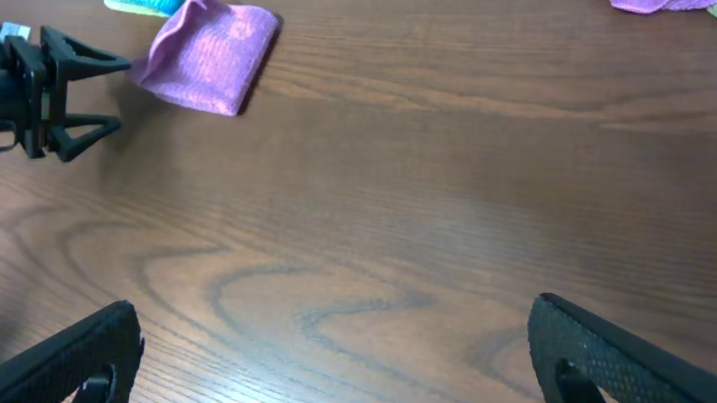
Query: Sideways adjustment for the purple cloth at (197, 70)?
Result: left 6in
Query: Give the along-axis distance from the fingertip plane to the purple cloth at (197, 70).
Result: 16in
